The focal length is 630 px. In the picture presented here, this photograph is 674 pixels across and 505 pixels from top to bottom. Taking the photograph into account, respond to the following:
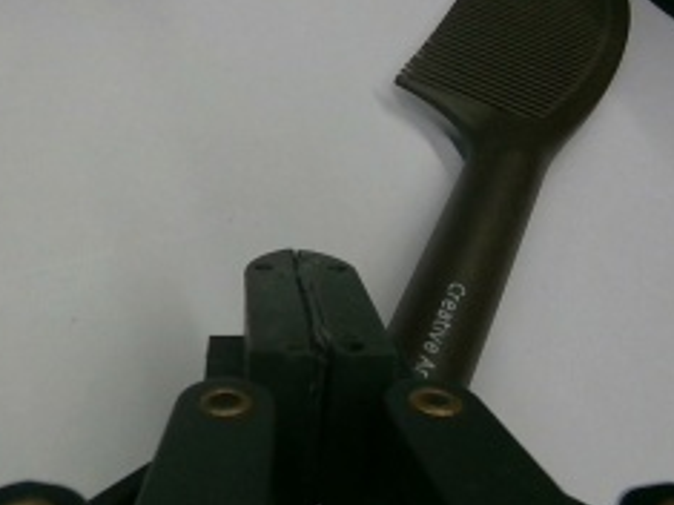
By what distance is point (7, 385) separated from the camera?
0.11 metres

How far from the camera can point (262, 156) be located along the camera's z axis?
15.9cm

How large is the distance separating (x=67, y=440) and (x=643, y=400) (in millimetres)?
126

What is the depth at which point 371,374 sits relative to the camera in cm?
7.6

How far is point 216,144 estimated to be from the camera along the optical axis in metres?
0.16

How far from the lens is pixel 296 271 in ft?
0.31

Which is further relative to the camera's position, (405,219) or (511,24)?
(511,24)

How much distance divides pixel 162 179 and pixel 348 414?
0.09m

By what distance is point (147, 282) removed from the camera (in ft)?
0.44

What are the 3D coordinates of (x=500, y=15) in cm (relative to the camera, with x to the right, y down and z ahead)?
(4.9, -7.3, 20.3)

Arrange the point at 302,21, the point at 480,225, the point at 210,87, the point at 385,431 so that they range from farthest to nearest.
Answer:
1. the point at 302,21
2. the point at 210,87
3. the point at 480,225
4. the point at 385,431

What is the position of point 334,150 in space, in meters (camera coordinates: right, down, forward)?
(-0.001, -0.027, 0.166)

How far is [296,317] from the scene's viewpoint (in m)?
0.08

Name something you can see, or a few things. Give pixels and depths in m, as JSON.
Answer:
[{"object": "comb handle", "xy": [463, 311], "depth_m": 0.130}]

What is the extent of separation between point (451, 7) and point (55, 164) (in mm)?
130

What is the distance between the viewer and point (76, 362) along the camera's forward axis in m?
0.12

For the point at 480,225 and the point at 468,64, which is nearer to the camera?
the point at 480,225

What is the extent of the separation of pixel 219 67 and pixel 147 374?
0.09 metres
